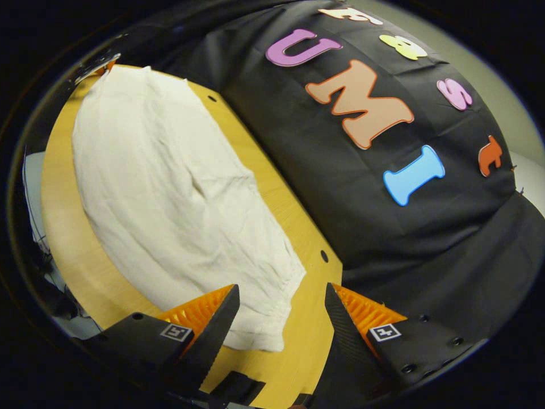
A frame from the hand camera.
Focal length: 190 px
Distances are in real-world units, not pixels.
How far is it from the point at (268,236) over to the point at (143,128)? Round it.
About 39 centimetres apart.

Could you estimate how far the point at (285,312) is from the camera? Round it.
Somewhere near 30 centimetres.

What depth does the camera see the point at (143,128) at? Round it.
The camera is 26 centimetres from the point at (143,128).

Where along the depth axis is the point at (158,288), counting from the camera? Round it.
16 centimetres from the camera.

